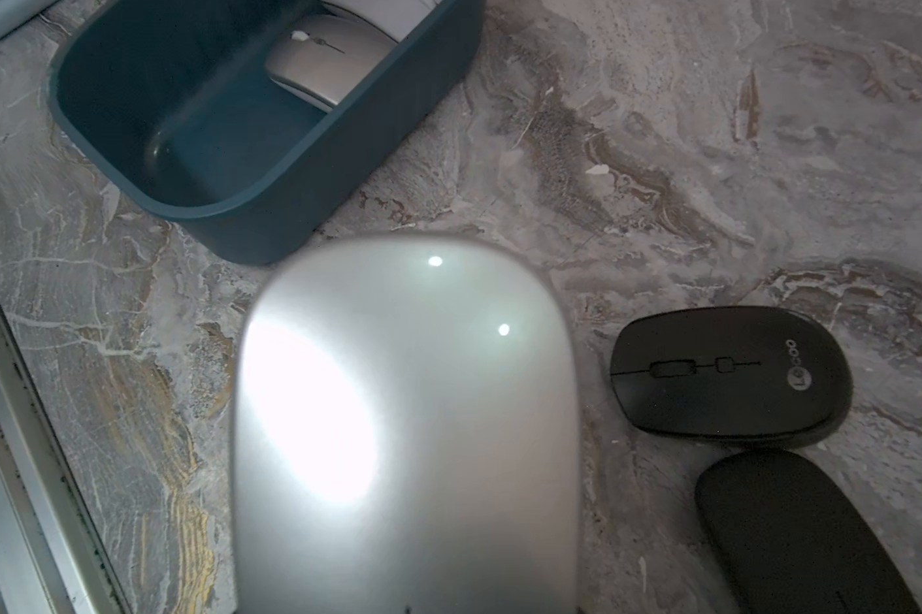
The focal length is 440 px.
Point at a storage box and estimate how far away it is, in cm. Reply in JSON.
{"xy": [215, 216], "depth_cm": 19.7}
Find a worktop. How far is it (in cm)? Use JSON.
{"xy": [690, 149], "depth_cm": 25.1}
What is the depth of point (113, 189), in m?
0.293
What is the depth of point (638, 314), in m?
0.227
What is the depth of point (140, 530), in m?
0.224
